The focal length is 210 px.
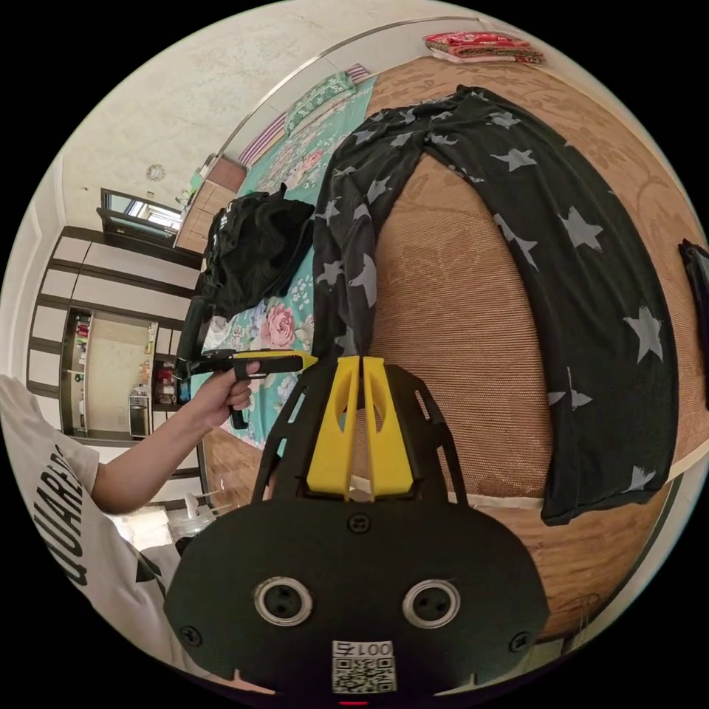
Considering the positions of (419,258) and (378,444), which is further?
(419,258)

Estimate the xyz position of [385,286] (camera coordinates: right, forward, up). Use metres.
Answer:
(0.045, 0.291, 0.108)

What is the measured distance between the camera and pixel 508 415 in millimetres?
182

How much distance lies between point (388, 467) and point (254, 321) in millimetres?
557

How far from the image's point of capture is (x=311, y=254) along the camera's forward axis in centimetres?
39.7

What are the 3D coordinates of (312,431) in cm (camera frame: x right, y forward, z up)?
(-1.6, 7.5, -2.7)

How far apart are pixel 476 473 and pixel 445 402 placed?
90 mm

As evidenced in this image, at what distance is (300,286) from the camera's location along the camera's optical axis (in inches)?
16.08

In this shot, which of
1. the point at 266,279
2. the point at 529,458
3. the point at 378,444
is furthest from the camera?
the point at 266,279

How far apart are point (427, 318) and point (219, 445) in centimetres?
289.2

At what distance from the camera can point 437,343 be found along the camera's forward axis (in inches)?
9.45

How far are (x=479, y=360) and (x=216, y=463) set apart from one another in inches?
127.50

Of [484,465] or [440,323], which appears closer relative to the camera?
[484,465]

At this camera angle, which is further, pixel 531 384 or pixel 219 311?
pixel 219 311

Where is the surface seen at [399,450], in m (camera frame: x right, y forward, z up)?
(0.016, 0.070, -0.032)

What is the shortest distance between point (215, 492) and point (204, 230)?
10.986 ft

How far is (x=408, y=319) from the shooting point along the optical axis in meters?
0.264

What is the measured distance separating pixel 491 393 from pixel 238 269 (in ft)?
2.190

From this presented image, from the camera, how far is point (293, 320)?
0.407 metres

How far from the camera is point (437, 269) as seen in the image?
25.1 cm

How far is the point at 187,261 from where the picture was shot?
2362 millimetres

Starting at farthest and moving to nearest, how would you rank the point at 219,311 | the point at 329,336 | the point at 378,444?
the point at 219,311 → the point at 329,336 → the point at 378,444

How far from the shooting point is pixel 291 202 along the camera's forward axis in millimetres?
393
